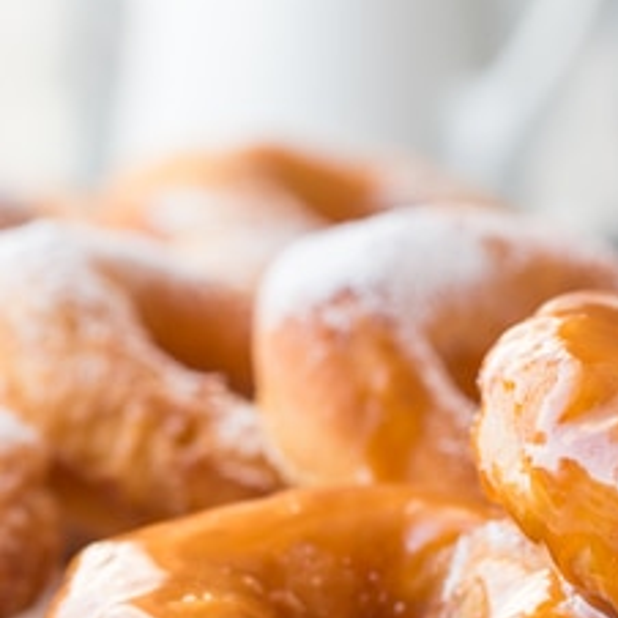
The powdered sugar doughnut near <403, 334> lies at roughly 61 cm from the camera.
